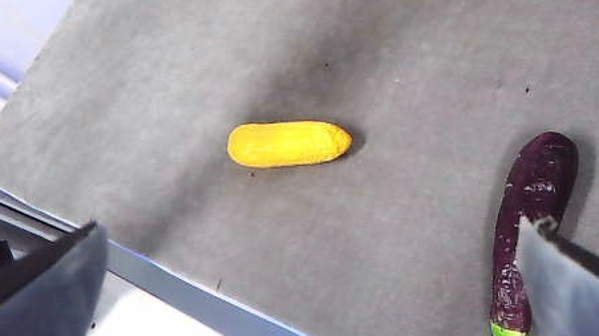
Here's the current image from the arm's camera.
Quick check: fingertips to the eggplant seen at x=542, y=175, along the approach axis, how far?
a) 0.272 m
b) 0.133 m
a
Work out how far left or right the eggplant seen at x=542, y=175 is from the claw.
a) right by 0.160 m
b) left by 0.160 m
a
